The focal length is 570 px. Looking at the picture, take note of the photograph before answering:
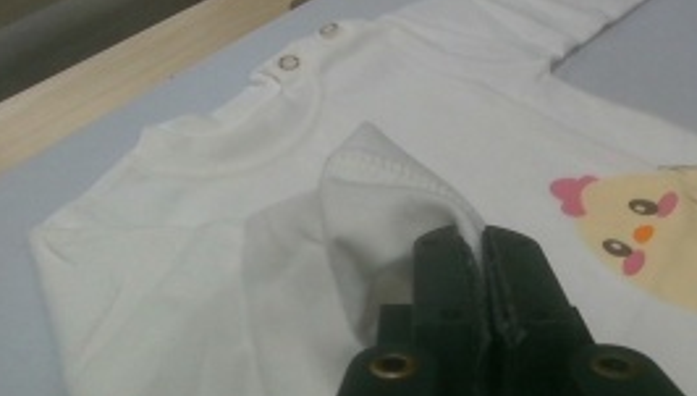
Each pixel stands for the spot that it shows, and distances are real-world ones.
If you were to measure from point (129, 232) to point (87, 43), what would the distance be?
5.462 ft

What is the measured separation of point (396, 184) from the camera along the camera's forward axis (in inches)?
6.23

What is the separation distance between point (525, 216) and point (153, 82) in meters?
0.280

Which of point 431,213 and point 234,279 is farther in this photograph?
point 234,279

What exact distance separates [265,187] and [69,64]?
1.587m

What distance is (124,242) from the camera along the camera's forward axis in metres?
0.272

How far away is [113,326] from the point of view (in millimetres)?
236

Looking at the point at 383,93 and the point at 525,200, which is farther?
the point at 383,93

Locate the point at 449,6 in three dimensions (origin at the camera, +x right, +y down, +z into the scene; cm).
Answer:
(7.3, -13.5, 40.8)

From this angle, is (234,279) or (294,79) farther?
(294,79)

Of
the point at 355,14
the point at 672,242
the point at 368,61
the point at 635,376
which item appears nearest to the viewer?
the point at 635,376

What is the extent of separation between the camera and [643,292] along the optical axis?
0.226 m

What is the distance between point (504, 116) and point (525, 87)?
31 millimetres

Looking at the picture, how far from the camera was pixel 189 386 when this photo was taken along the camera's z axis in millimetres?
213

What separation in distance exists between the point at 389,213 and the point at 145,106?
0.836 ft

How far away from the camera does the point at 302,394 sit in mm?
208

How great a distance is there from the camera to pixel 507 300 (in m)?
0.085

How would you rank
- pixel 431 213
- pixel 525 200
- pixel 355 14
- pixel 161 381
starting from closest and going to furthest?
pixel 431 213 < pixel 161 381 < pixel 525 200 < pixel 355 14

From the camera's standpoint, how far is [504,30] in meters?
0.380

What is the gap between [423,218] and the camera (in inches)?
5.36

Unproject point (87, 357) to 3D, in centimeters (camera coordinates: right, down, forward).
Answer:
(-9.9, 6.2, 22.7)

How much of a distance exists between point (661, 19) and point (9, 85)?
5.449 feet

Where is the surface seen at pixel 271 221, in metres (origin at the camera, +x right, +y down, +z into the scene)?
(-0.035, 0.011, 0.272)
